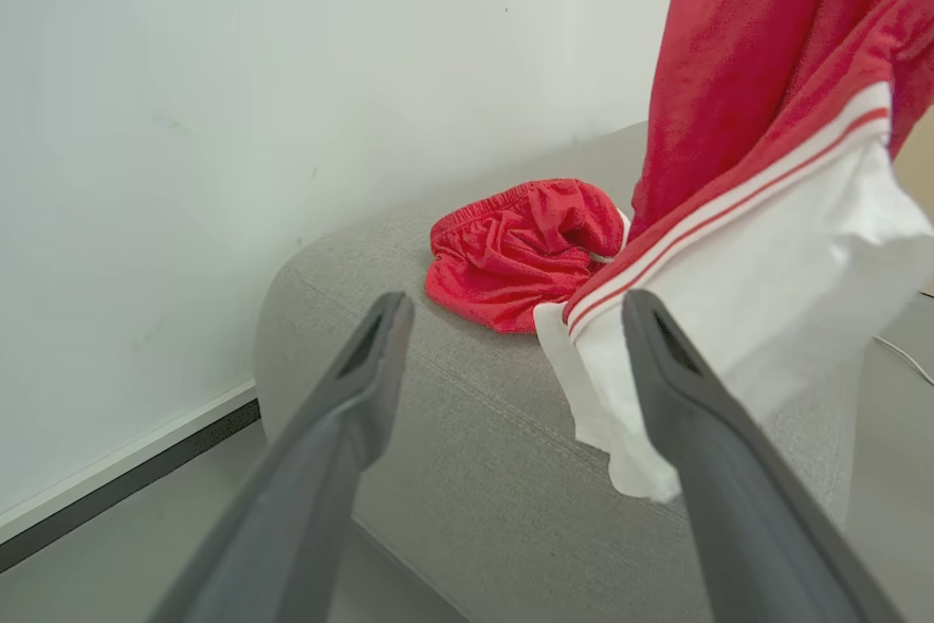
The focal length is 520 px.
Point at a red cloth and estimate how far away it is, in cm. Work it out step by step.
Location: (515, 244)
Edge pixels: (449, 310), (585, 183)
Size in pixels = √((585 − 449)² + (310 − 183)²) = 186 px
Actual size ≈ 16.2 cm
Distance = focal length × actual size / size in pixels = 520 × 16.2 / 186 = 45.3 cm
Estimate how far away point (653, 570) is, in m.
0.334
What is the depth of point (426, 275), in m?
0.474
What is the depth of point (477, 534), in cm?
40.3
